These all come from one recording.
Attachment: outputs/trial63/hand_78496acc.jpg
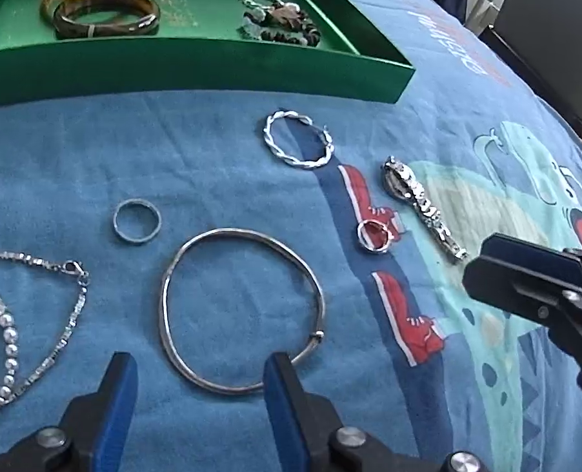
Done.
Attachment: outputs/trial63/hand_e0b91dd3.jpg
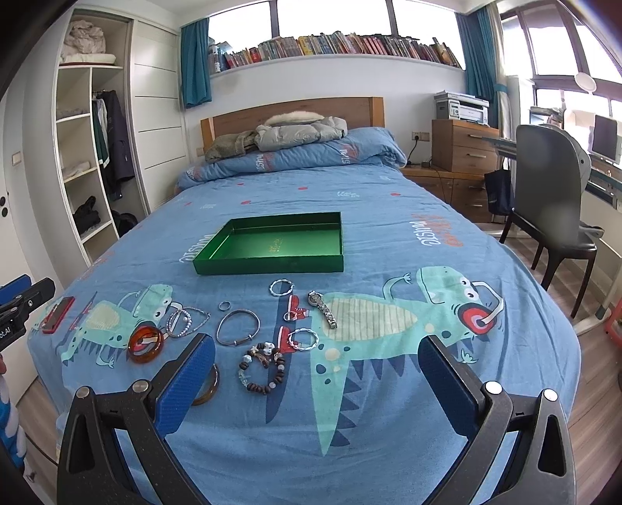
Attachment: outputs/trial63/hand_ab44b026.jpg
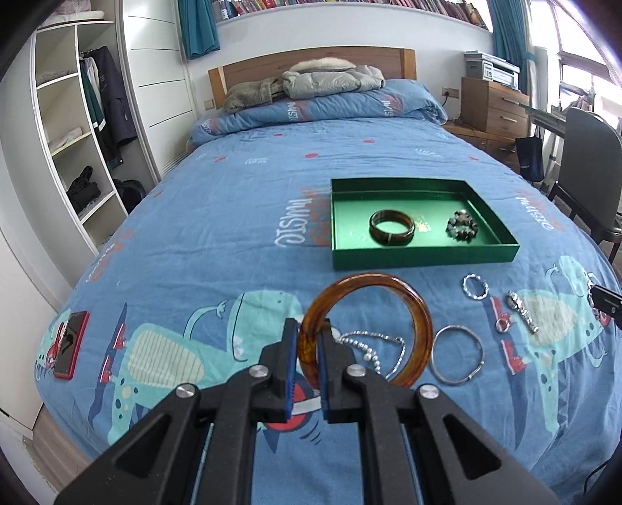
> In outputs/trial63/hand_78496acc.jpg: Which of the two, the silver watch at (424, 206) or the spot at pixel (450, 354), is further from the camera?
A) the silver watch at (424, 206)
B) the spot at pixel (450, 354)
A)
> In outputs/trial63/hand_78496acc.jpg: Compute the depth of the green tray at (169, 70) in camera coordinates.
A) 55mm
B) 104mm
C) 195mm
C)
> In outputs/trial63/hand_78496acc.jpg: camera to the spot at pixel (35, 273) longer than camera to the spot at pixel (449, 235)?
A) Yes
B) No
B)
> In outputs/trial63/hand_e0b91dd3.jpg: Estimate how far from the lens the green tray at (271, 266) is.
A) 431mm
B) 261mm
A)
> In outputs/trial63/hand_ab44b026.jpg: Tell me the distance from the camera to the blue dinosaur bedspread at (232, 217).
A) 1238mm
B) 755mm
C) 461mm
C)
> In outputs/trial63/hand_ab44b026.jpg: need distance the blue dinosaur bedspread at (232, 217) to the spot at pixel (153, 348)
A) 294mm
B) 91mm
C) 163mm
A)
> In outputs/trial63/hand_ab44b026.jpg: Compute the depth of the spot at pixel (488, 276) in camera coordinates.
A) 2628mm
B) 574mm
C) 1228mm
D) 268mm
D)
